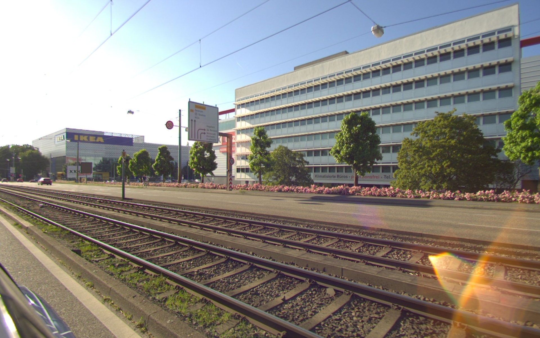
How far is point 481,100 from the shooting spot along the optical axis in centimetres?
4060

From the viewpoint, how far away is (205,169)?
3668 centimetres

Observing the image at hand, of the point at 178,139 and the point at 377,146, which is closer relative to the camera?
the point at 377,146

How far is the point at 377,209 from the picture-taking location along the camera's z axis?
13.4 metres

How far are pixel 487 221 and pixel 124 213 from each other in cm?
1441

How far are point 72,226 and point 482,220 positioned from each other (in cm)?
1436

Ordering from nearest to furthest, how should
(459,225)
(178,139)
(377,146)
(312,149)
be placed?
(459,225)
(377,146)
(178,139)
(312,149)

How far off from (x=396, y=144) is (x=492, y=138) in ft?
42.4

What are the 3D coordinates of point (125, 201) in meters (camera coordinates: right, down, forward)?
(-9.47, 2.20, 18.93)

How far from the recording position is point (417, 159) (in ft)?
101

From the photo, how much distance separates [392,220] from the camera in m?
9.77

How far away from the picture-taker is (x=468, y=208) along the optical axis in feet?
46.6

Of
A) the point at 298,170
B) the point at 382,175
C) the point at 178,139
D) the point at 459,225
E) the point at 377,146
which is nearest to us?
the point at 459,225

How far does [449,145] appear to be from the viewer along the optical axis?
94.6ft

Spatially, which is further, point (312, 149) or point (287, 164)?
point (312, 149)

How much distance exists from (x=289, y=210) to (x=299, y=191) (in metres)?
12.9

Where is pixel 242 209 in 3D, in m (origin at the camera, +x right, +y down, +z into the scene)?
(-1.11, 1.91, 13.43)

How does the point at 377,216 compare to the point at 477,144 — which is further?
the point at 477,144

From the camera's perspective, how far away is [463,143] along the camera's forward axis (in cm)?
2876

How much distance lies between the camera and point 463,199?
17162mm

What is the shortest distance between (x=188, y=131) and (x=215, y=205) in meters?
12.2

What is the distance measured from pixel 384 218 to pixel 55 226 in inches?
441

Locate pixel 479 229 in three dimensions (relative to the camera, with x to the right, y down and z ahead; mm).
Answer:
(6168, 1712, 8108)
